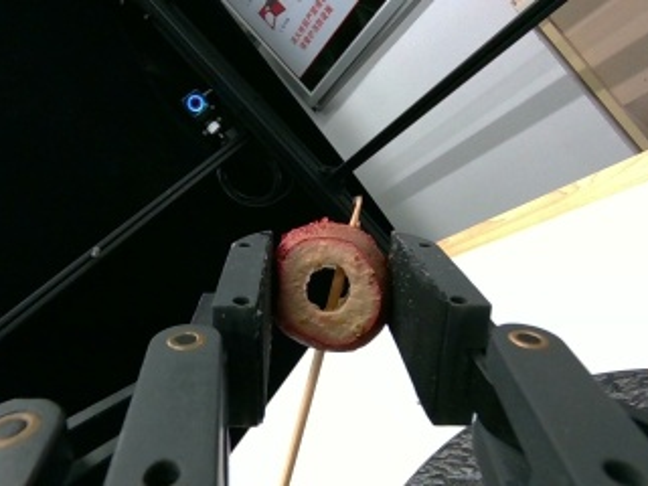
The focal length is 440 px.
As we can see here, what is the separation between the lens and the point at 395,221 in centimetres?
178.9

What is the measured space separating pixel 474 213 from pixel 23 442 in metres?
1.66

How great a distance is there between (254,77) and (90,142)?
56.5 cm

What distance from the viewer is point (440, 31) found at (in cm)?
133.3

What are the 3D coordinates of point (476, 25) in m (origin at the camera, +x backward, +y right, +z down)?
(-1.276, 0.434, -0.621)

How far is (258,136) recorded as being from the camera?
1.43 metres

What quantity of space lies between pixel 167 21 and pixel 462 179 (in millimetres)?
1094

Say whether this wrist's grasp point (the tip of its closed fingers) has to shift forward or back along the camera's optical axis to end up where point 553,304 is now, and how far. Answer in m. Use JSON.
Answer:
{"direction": "forward", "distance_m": 0.179}

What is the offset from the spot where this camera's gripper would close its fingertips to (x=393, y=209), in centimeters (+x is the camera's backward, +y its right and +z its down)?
(-165.2, 27.2, -13.9)

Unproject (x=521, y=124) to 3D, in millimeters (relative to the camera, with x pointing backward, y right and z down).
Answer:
(-1367, 596, -359)

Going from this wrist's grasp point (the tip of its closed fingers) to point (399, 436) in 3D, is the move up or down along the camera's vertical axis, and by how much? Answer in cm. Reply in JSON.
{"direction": "down", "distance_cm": 12.3}

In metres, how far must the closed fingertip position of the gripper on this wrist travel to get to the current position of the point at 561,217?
0.33

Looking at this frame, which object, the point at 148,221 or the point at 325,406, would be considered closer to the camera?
the point at 325,406

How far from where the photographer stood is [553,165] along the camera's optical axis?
1380 mm

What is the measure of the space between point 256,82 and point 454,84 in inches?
26.75

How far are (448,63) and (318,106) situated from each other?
1.659 ft

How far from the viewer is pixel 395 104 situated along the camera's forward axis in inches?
59.89

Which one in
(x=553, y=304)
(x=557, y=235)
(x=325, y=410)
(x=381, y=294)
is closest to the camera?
(x=381, y=294)

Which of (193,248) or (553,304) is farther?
(193,248)

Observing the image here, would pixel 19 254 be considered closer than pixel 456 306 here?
No

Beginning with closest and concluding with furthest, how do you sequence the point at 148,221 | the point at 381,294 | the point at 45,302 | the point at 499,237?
1. the point at 381,294
2. the point at 499,237
3. the point at 45,302
4. the point at 148,221

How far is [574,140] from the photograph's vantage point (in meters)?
1.32

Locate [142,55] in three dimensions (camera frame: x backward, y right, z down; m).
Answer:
(-1.385, -0.588, -0.608)

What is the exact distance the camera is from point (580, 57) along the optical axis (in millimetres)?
1232

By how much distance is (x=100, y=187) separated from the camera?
1.21m

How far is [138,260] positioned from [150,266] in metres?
0.04

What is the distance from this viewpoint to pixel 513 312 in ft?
1.04
